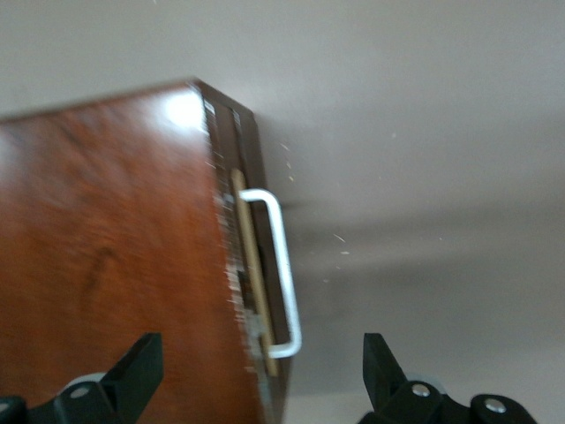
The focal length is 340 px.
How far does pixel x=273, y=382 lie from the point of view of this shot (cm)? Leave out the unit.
32.7
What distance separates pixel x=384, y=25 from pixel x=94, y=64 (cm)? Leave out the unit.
38.2
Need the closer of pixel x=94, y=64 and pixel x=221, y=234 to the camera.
pixel x=221, y=234
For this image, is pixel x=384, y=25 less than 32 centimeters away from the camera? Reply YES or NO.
NO
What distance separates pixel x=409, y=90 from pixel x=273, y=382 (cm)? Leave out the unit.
37.1
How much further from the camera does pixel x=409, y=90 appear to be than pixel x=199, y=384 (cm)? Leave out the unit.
13.8
